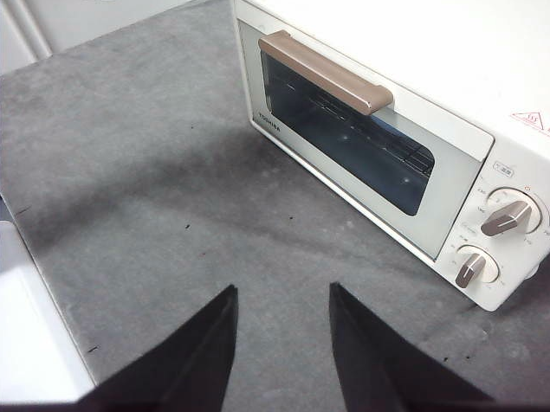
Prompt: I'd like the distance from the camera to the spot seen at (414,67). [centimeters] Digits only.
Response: 28.7

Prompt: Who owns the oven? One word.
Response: Unknown

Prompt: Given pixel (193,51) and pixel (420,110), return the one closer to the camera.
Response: pixel (420,110)

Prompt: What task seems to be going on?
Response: The gripper seems to be approaching a countertop oven, perhaps to use it.

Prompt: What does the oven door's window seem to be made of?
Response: Dark, see-through glass

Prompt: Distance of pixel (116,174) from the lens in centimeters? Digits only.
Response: 52.7

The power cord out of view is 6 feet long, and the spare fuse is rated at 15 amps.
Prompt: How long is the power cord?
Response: 6 feet

